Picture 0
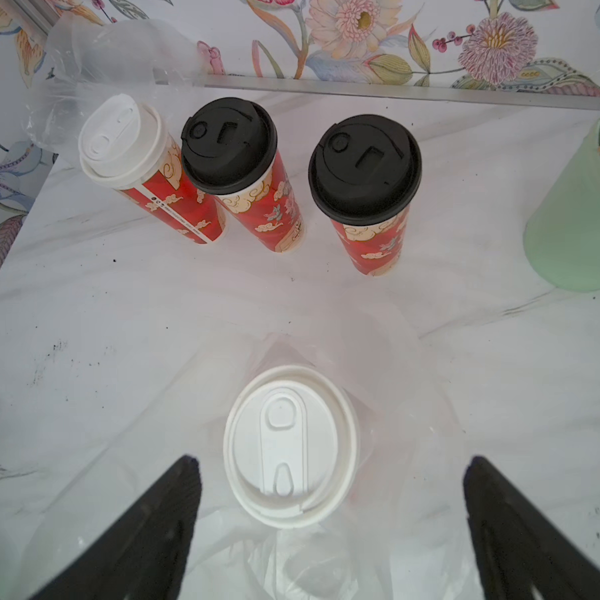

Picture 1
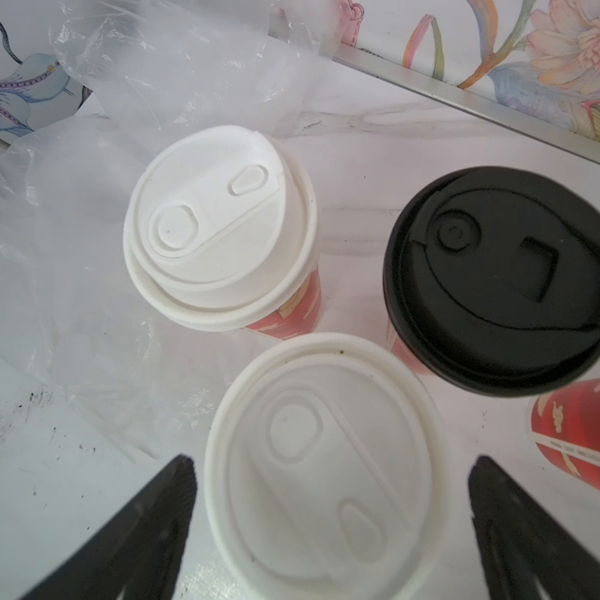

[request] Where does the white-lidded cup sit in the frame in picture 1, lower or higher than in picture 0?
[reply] higher
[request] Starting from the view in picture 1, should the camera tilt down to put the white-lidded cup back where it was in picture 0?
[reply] no
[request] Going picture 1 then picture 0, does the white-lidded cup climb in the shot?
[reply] no
